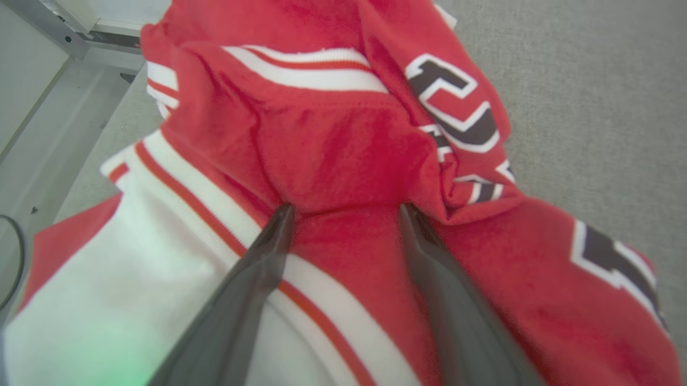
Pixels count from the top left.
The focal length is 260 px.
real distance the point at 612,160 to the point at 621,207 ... 2.1 centimeters.
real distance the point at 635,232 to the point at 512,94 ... 7.2 centimeters.
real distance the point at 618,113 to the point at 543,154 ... 4.3 centimeters.
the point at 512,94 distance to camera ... 11.4 centimeters.
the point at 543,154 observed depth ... 10.4 centimeters.
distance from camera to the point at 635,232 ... 9.3 centimeters.
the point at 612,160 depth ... 10.2 centimeters.
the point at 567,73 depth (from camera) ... 11.6 centimeters.
